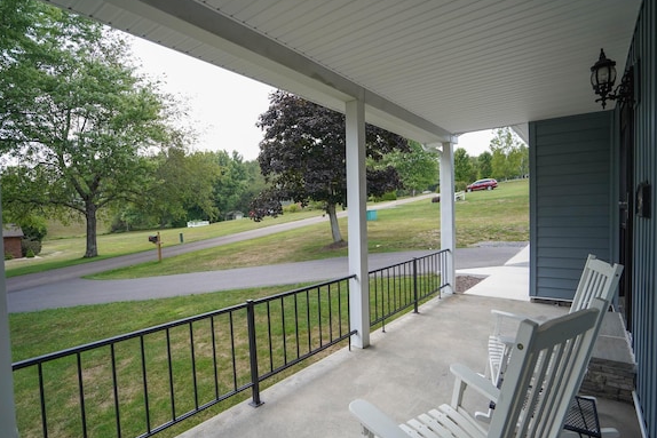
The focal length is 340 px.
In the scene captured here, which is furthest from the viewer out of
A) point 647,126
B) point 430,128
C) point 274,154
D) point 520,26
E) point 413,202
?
point 413,202

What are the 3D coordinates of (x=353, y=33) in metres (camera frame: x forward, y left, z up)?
(2.45, -0.18, 1.31)

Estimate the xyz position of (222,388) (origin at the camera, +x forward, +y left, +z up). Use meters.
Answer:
(3.18, 0.99, -1.60)

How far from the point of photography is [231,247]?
45.9 ft

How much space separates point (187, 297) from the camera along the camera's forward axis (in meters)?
7.07

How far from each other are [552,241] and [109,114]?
12627 mm

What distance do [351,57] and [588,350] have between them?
2557 millimetres

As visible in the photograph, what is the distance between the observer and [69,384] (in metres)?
3.60

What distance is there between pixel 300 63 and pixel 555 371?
260 centimetres

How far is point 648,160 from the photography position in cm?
193

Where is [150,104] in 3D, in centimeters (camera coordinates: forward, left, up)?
(1183, 609, 391)

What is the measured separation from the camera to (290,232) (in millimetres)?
16556

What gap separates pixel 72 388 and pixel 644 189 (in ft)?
16.6

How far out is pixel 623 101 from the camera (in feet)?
8.68

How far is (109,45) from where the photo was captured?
1171 cm

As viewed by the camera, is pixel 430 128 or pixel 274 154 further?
pixel 274 154

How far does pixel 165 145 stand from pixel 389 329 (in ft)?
40.5

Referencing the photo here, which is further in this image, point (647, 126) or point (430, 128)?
point (430, 128)

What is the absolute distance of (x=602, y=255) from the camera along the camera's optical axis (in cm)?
464

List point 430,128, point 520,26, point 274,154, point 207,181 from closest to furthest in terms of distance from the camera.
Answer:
1. point 520,26
2. point 430,128
3. point 274,154
4. point 207,181

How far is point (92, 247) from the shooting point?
41.3 feet

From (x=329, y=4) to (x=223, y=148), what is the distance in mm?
27587

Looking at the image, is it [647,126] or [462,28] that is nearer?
[647,126]
